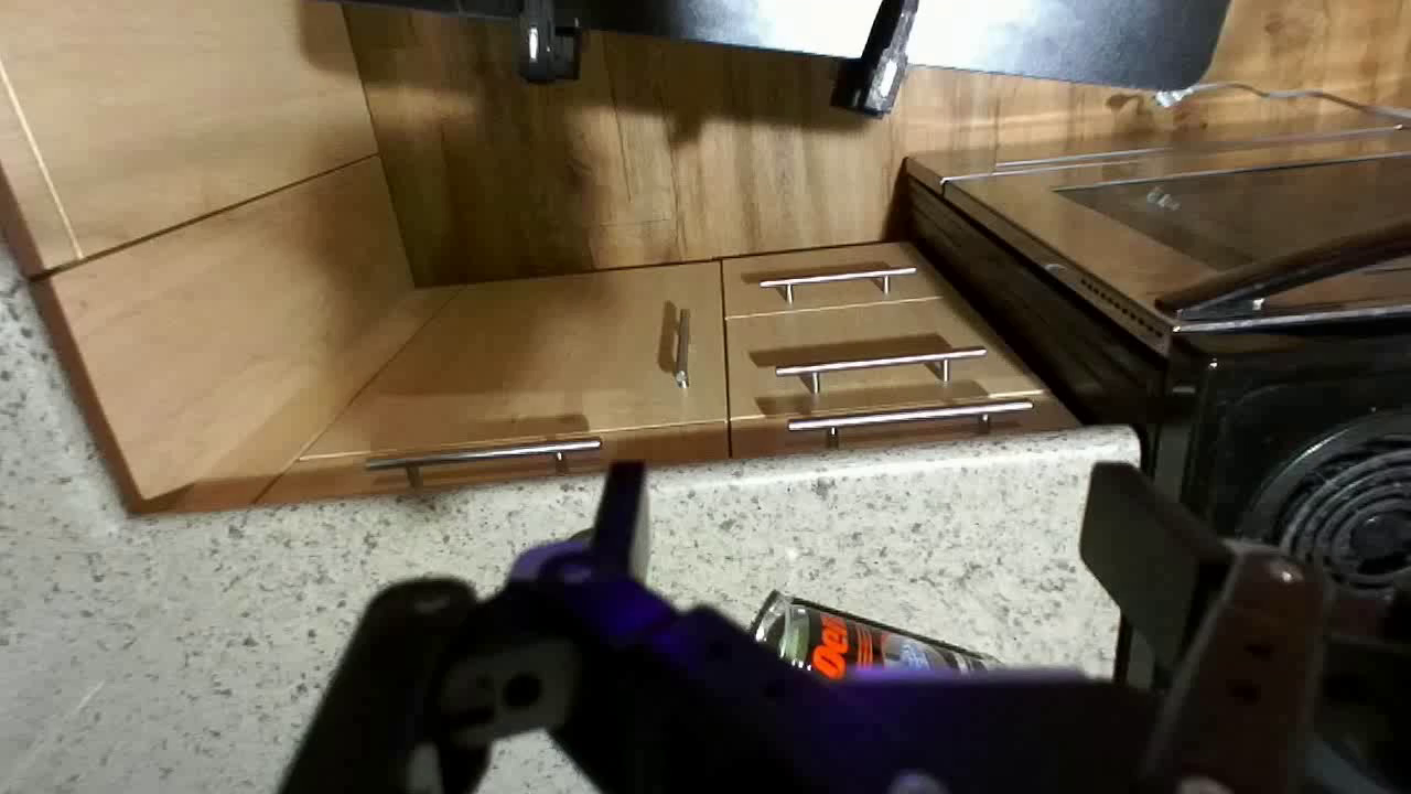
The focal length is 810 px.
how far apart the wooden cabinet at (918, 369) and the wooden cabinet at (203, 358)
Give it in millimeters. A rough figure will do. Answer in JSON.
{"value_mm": 687}
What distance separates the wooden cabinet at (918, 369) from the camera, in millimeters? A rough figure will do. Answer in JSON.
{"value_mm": 800}
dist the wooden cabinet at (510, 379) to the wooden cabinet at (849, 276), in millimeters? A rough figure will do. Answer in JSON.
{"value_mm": 522}
